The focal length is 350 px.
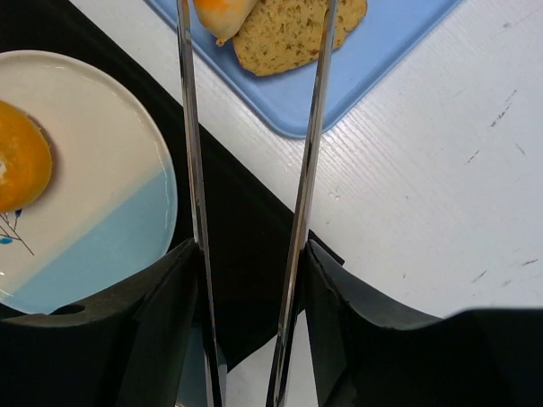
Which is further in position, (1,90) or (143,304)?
(1,90)

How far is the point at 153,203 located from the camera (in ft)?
0.892

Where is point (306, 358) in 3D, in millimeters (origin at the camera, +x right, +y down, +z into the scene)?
(31, 138, 311)

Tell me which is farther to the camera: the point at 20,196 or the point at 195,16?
the point at 195,16

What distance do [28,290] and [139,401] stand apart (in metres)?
0.272

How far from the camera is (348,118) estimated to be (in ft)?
0.918

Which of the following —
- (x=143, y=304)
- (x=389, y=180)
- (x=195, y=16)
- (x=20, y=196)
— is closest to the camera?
(x=143, y=304)

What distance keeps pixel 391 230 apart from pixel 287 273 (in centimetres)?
9.5

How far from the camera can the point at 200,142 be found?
0.269 metres

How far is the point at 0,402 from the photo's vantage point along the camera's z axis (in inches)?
1.65

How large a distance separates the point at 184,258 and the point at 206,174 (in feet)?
0.521

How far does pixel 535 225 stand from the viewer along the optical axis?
11.68 inches

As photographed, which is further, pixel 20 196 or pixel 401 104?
pixel 401 104

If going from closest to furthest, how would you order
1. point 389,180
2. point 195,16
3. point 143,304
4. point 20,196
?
point 143,304 → point 20,196 → point 195,16 → point 389,180

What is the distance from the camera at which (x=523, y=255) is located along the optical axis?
0.986 ft

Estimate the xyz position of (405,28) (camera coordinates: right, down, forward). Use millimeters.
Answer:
(101, -133, 268)

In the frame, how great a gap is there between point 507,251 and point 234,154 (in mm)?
245

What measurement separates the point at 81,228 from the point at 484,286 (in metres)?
0.343

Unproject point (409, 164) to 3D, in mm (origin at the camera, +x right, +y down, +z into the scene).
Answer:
(112, -32, 286)

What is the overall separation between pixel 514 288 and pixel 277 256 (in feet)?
0.691

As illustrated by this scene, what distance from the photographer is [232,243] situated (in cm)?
28.0

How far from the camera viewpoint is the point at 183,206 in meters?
0.276

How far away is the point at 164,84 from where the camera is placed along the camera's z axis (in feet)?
0.891
